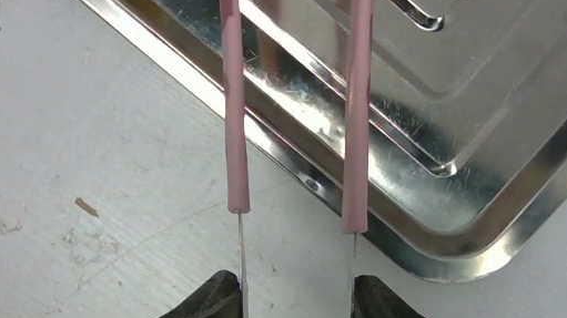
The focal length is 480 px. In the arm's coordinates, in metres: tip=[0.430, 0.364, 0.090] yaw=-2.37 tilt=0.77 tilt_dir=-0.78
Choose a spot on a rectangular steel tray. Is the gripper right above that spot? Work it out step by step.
Rectangular steel tray: pixel (525, 63)
Spot straight below the gripper: (300, 246)
Gap right in the image ~ 0.098 m
Gap up in the image ~ 0.082 m
Image right, in the arm's axes = (cos(yaw), sin(yaw)) = (cos(-2.37), sin(-2.37)) = (-0.717, -0.697)
Image up, in the arm's axes = (-sin(yaw), cos(yaw)) = (0.697, -0.717)
Move = gap right * image right + gap up * image up = 0.098 * (-0.717, -0.697) + 0.082 * (0.697, -0.717) = (-0.013, -0.127) m
New position = tip + move = (0.430, 0.364) + (-0.013, -0.127) = (0.417, 0.237) m
Distance to move = sqrt((-0.013)**2 + (-0.127)**2) = 0.128 m
Lined up (within 0.02 m)? 0.128 >= 0.02, so no
